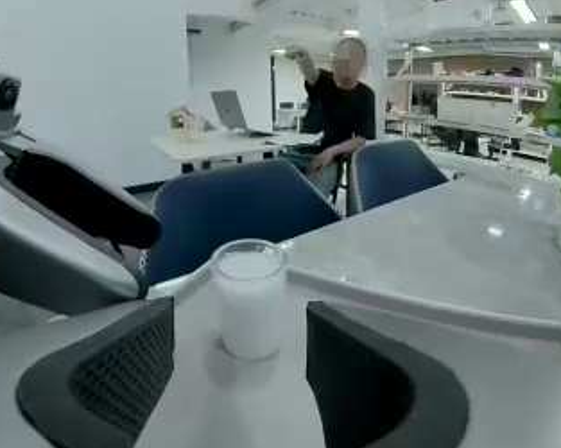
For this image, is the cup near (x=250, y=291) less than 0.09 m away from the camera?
No
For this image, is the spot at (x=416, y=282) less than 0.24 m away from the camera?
No
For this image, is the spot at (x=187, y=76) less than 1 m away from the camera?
No
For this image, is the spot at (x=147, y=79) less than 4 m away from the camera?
Yes
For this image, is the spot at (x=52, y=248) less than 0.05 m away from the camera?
No
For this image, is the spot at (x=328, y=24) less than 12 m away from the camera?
Yes
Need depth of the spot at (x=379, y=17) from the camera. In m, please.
2.31
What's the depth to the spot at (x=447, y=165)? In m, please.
2.57
